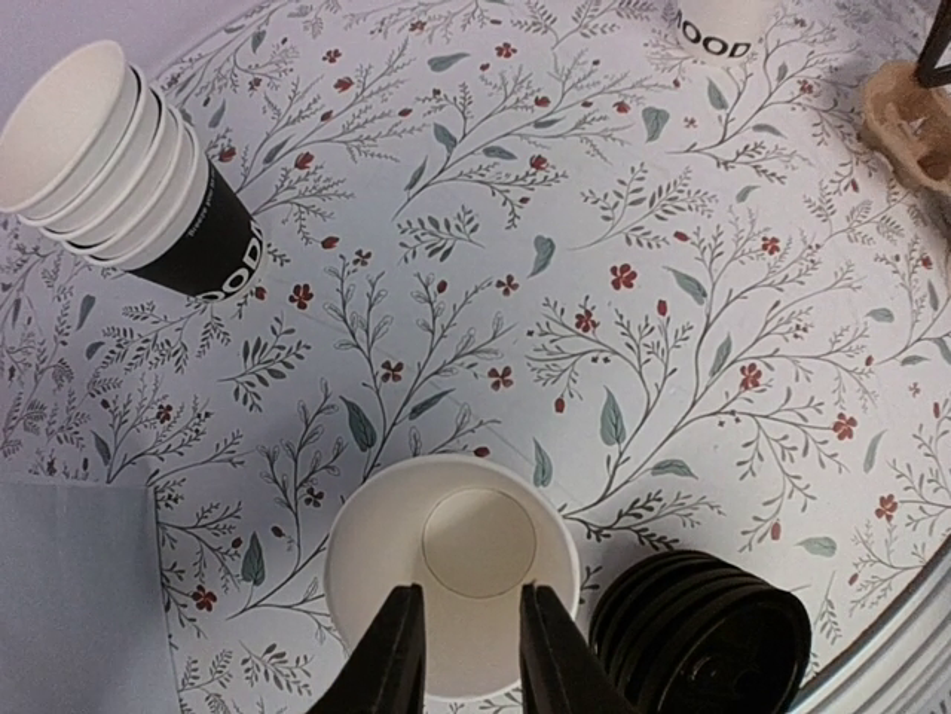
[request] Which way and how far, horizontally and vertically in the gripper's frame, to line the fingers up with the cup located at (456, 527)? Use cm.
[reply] 0.8 to the left; 10.1 down
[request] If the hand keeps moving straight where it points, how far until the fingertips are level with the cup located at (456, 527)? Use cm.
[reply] 12.3
